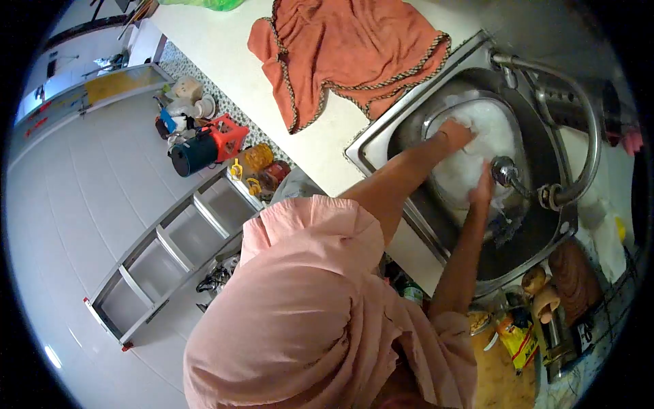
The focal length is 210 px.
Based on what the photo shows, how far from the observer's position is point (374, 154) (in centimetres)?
38.9

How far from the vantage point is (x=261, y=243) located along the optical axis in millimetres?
178

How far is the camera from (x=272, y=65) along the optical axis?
33.3 centimetres

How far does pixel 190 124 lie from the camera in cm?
125.9

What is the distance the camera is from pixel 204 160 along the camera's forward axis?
111.1 centimetres

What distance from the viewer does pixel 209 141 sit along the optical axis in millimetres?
1125

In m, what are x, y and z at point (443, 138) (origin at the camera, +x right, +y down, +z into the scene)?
(0.242, -0.127, 0.380)

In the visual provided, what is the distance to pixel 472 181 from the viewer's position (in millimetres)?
415

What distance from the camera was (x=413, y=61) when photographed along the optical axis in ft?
0.892

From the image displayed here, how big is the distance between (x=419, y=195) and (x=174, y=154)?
131.2 cm

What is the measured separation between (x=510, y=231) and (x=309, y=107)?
663 millimetres

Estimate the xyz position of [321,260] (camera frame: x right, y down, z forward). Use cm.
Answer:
(-0.5, 4.1, 13.4)

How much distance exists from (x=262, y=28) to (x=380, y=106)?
0.946 feet

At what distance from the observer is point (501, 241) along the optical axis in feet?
1.558

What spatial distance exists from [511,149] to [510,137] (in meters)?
0.031

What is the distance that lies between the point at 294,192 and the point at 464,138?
472mm

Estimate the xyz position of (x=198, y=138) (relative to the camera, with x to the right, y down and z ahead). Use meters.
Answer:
(-0.788, -0.368, 1.061)
